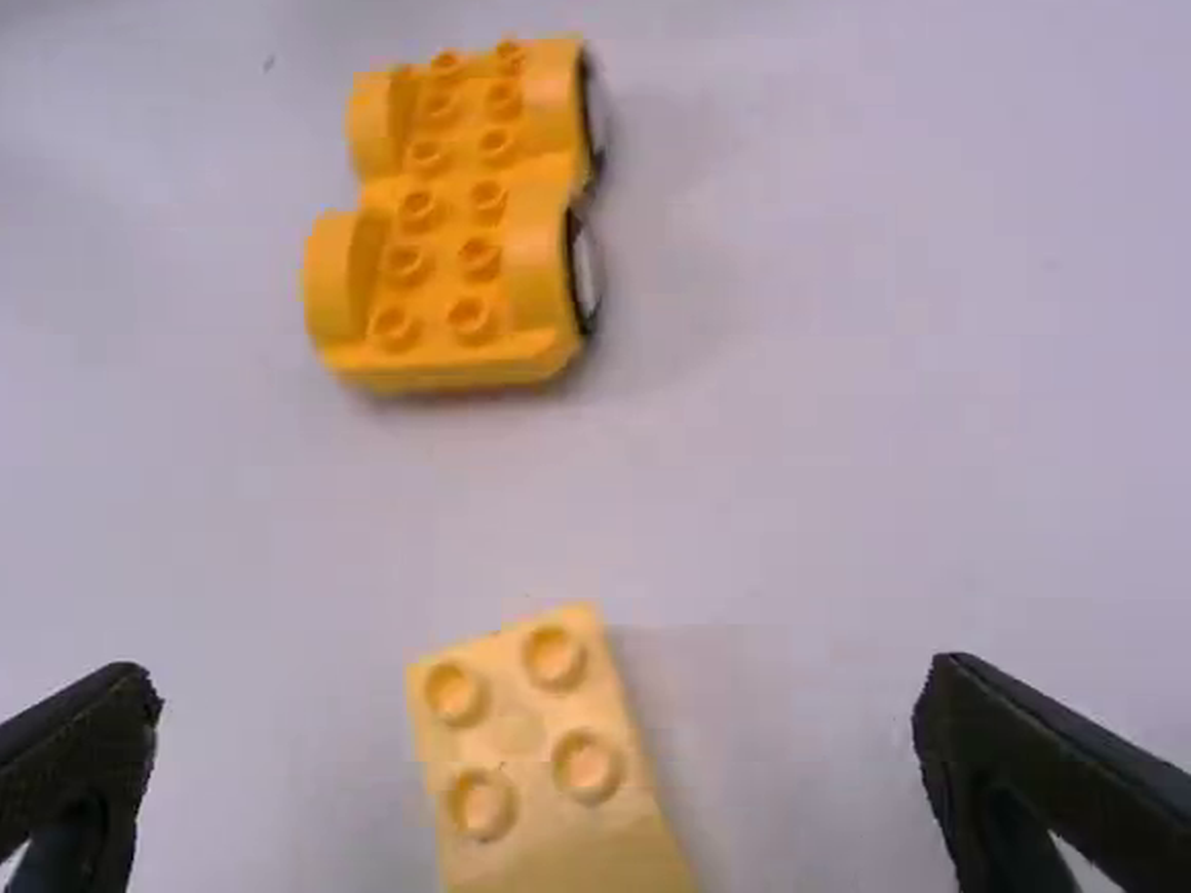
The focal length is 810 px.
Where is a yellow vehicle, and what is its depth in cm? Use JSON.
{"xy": [458, 282], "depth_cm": 16.9}
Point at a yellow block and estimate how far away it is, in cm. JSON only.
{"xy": [526, 738], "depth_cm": 12.3}
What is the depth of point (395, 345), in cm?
16.3
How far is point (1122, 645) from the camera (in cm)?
12.6
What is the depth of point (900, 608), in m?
0.137
